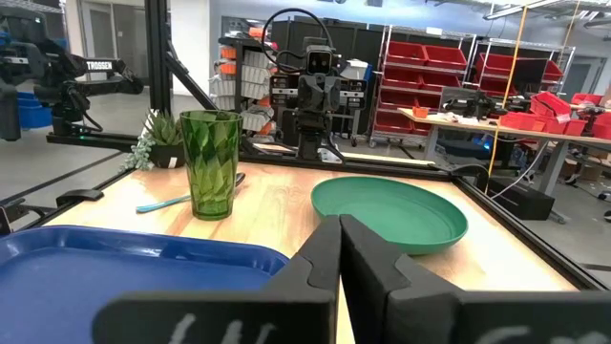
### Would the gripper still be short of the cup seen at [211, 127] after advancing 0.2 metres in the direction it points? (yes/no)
yes

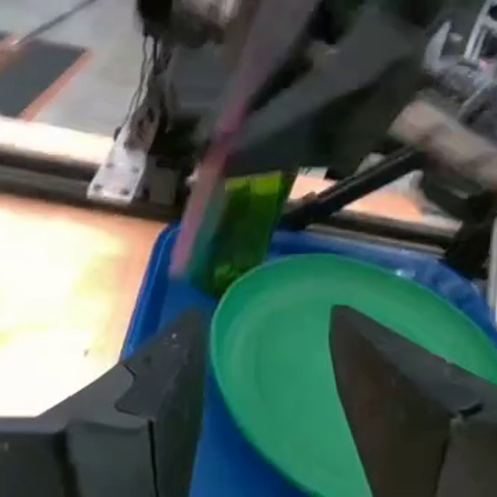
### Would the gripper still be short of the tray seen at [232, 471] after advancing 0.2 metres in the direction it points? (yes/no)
no

